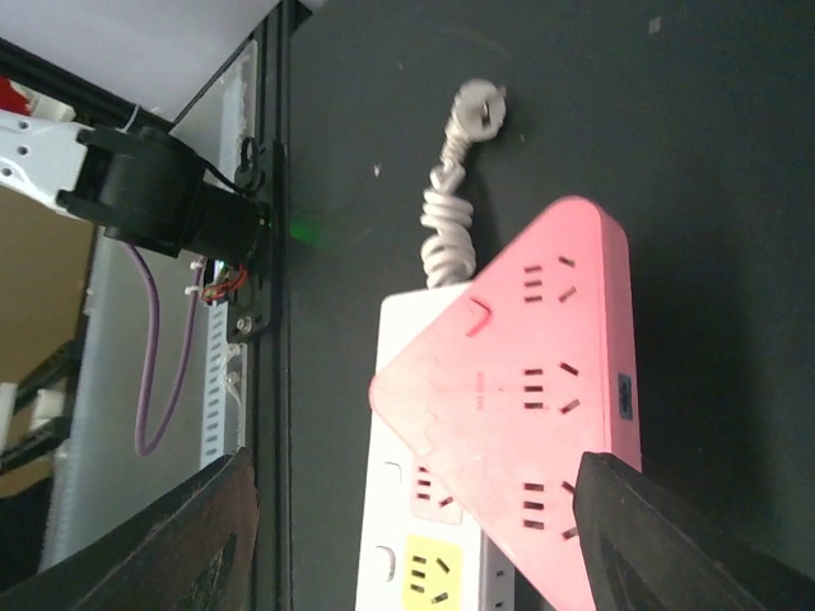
### Would a depth camera at this viewpoint give the socket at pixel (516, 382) a greater depth reading than the plug?
no

### If the gripper always grabs whichever remaining object is closest to the camera, would it grab the socket earlier than the plug?
yes

